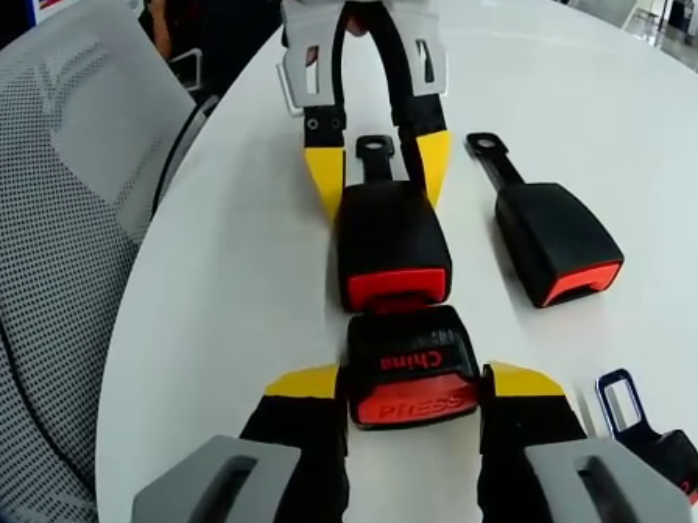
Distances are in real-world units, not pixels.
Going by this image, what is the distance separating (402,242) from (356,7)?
0.143 m

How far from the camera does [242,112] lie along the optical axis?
336 mm

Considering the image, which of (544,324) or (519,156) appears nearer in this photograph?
(544,324)

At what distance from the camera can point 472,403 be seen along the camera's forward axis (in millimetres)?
112

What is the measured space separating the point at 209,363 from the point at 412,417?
0.105 m

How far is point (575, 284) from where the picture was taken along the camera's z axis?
13.7 centimetres

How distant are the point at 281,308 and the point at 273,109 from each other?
0.250 meters

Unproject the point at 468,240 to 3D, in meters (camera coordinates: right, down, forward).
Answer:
(0.071, -0.012, 0.188)

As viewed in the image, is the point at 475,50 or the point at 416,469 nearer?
the point at 416,469

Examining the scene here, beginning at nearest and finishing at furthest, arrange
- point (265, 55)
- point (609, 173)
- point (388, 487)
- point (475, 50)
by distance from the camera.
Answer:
point (388, 487) < point (609, 173) < point (475, 50) < point (265, 55)

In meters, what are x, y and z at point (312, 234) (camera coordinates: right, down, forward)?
(-0.023, -0.017, 0.205)

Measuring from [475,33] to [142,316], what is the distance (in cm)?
65.4

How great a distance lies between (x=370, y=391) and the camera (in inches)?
4.50

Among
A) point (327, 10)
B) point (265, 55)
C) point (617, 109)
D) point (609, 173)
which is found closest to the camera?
point (327, 10)

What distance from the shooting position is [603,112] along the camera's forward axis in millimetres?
280

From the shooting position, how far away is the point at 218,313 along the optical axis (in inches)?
6.89

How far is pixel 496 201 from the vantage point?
0.188 meters

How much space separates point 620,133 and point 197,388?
0.442m

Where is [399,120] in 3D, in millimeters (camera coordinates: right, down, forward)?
(29, -84, 183)

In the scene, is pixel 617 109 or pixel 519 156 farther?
pixel 617 109

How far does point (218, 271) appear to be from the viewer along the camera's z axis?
0.636 ft

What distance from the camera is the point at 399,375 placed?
4.50 inches

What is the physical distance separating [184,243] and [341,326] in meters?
0.130
